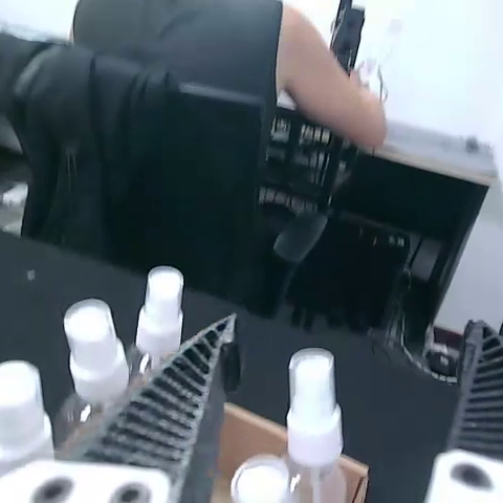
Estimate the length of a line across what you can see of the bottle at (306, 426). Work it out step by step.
Actual size ~ 2.2 cm
Opposite edges: (287, 428), (341, 424)
Size in the image = sqrt((341 - 287)**2 + (428 - 424)**2) = 54 px
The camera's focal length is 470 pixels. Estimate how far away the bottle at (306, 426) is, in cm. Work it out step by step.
Distance = focal length * actual size / size in the image = 470 * 2.2 / 54 = 19.1 cm
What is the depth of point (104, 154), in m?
0.610
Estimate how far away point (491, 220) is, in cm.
140.9
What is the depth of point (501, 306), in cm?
147.6
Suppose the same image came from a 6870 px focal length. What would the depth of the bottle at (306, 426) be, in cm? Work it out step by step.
Distance = focal length * actual size / size in the image = 6870 * 2.2 / 54 = 279.9 cm
